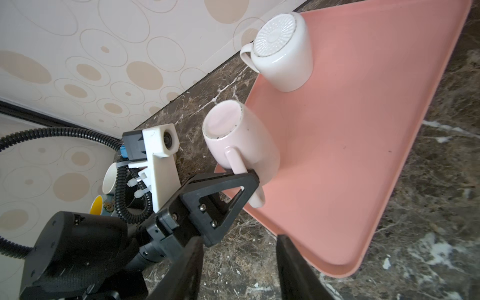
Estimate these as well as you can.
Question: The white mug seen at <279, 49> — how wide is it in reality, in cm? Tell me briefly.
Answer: 11.2 cm, roughly.

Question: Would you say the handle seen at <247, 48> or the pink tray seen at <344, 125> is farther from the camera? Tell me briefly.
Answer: The handle is more distant.

